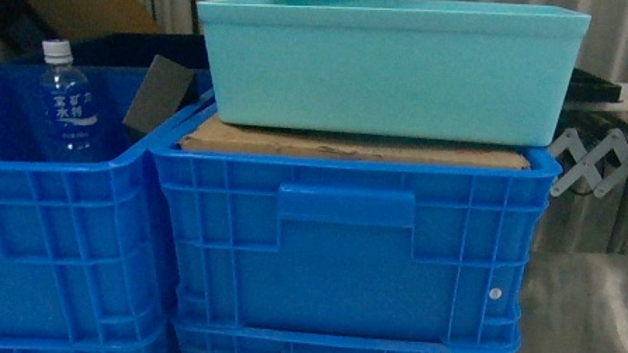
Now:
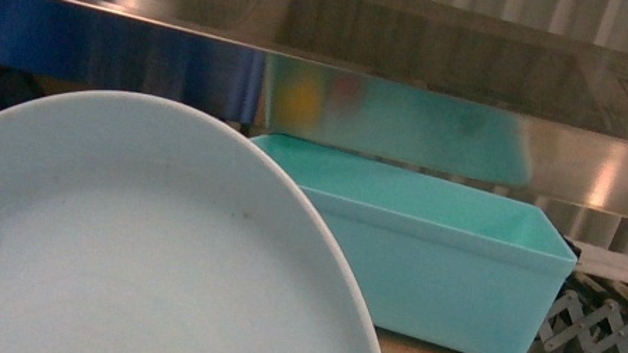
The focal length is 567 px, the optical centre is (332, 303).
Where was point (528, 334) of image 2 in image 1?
[555, 108]
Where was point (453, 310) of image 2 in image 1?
[475, 101]
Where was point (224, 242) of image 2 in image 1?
out of view
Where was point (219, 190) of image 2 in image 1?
out of view
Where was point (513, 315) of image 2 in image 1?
[536, 92]
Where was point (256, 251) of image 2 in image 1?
out of view
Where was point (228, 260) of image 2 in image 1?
out of view
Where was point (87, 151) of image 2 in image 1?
out of view
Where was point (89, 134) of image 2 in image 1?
out of view
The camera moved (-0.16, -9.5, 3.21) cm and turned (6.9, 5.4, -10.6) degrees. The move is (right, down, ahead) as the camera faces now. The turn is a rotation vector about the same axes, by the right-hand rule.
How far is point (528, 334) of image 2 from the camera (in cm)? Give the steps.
Same point in image 1: (555, 108)
Lens distortion: small
With the camera's turn undone = (555, 108) rotated by (-6.9, -5.4, 10.6) degrees = (514, 223)
Disparity in y = 223 − 334 = -111 px
Pixels from centre = 223 − 303 = -80 px
Depth = (focal length × move down − pixels from centre × move ahead) ÷ disparity = (567 × (-9.5) − (-80) × 3.21) ÷ (-111) = (-5386.5 − (-256.8)) ÷ (-111) = -5129.7 ÷ (-111) = 46.2 cm
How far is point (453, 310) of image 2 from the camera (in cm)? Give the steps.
Same point in image 1: (475, 101)
Lens distortion: small
With the camera's turn undone = (475, 101) rotated by (-6.9, -5.4, 10.6) degrees = (443, 201)
Disparity in y = 201 − 310 = -109 px
Pixels from centre = 201 − 303 = -102 px
Depth = (focal length × move down − pixels from centre × move ahead) ÷ disparity = (567 × (-9.5) − (-102) × 3.21) ÷ (-109) = (-5386.5 − (-327.42)) ÷ (-109) = -5059.08 ÷ (-109) = 46.4 cm
